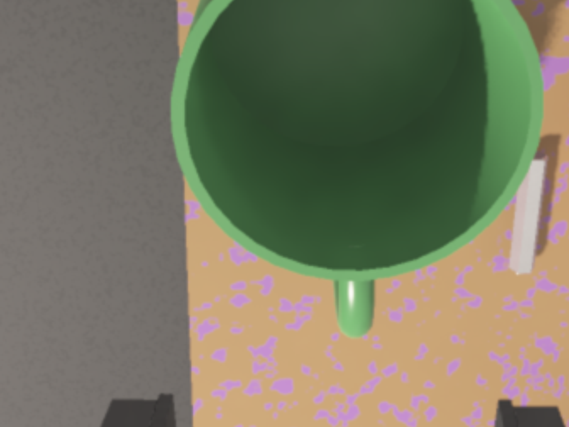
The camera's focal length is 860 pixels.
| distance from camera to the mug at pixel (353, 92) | 275 millimetres |
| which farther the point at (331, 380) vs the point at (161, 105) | the point at (331, 380) |
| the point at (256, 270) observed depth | 310 millimetres |
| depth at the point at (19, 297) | 314 millimetres |
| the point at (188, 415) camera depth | 340 millimetres |
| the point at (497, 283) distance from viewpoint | 313 millimetres |
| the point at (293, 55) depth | 269 millimetres |
